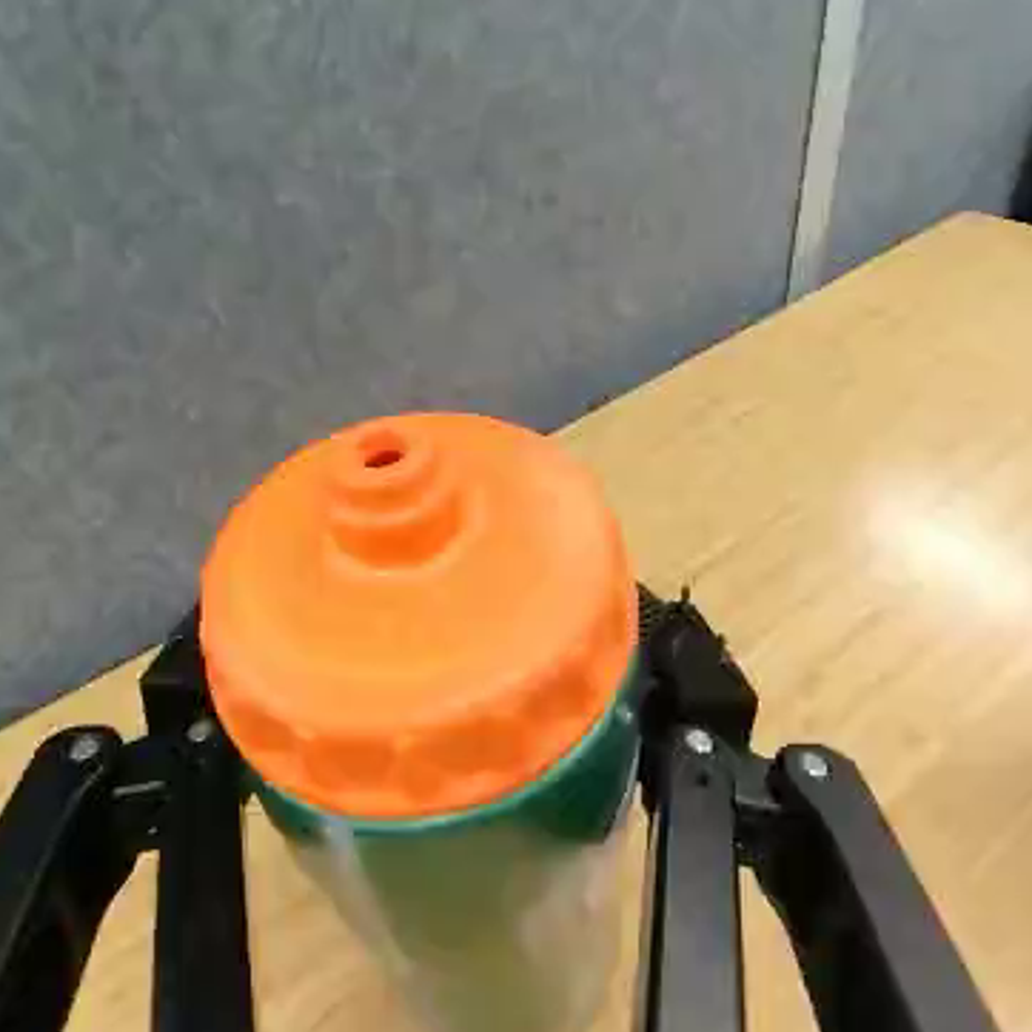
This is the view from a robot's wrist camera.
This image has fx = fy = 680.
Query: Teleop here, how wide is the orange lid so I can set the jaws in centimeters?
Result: about 6.4 cm
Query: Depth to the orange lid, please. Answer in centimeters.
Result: about 9.3 cm
